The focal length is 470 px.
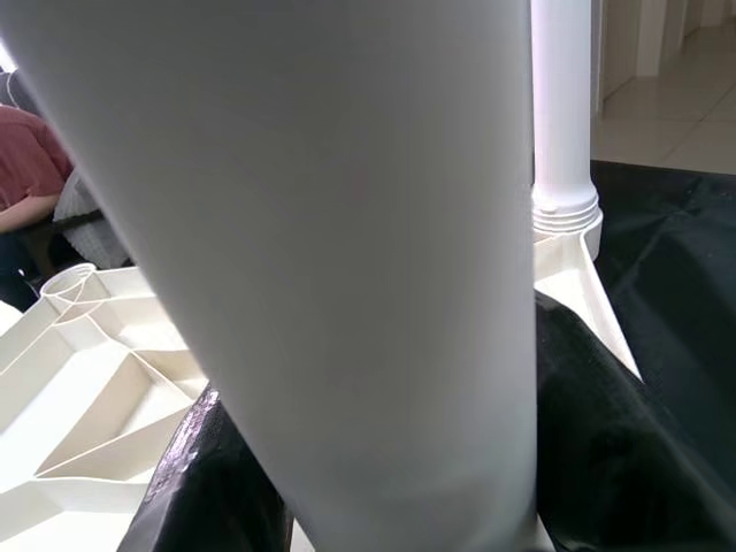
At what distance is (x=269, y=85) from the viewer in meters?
0.042

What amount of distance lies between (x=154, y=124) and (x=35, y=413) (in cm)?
33.3

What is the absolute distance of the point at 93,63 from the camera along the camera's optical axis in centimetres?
4.1

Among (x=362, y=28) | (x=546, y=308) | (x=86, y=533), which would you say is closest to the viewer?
(x=362, y=28)

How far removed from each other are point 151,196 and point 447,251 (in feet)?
0.106

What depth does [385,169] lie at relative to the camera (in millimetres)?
47

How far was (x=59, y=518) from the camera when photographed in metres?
0.235

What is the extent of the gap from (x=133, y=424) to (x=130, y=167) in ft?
0.887

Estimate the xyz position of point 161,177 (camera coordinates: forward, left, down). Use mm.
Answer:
(47, 21, -9)

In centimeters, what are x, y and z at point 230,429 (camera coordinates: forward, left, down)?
(6.0, 1.8, 2.1)

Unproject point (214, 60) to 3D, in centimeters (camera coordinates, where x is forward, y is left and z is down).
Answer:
(4.1, 1.3, -1.8)

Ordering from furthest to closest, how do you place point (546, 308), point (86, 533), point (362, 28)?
1. point (86, 533)
2. point (546, 308)
3. point (362, 28)

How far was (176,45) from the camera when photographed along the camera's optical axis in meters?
0.039

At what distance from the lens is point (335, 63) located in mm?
42

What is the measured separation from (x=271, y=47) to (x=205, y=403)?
47 mm

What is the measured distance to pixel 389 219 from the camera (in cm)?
5.0

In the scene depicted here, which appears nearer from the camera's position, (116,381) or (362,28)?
(362,28)

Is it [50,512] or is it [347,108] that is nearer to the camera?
[347,108]

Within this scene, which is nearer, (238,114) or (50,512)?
(238,114)

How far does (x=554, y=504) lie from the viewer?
0.059 m

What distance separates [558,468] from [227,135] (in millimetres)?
55

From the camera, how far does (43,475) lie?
234mm
